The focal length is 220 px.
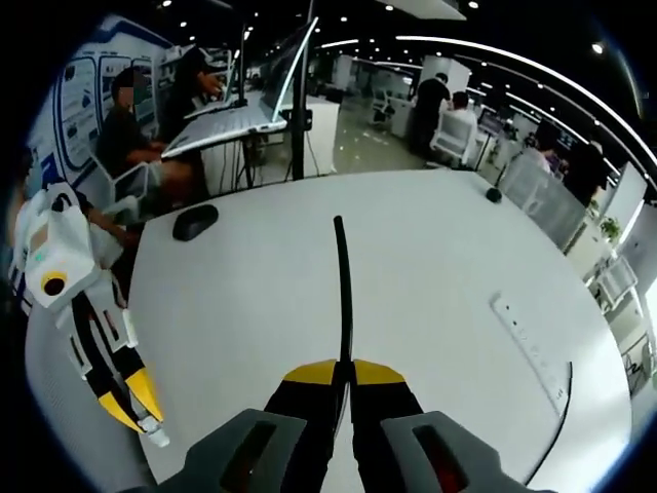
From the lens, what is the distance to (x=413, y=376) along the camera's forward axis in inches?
8.83

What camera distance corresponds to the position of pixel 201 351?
209 mm

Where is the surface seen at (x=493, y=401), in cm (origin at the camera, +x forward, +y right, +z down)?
(19.2, 21.7, 20.4)

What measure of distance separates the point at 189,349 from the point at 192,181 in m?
1.318

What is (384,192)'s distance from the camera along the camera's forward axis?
1.659ft

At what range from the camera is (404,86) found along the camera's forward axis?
3503 millimetres

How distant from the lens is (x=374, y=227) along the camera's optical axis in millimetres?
407

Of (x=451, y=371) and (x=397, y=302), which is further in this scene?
(x=397, y=302)

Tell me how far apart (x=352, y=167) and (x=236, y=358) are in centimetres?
228.2

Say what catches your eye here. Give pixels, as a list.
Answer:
- cable [345,279]

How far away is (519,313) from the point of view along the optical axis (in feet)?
0.980

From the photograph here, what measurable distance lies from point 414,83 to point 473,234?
4.862m

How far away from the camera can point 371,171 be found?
2.223 m

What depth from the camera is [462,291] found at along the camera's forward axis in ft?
1.064

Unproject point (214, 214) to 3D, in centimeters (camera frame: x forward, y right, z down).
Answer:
(35.0, -22.9, -7.6)

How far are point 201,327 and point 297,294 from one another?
14.0cm

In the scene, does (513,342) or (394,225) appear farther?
(394,225)

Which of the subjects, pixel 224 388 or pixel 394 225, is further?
pixel 394 225
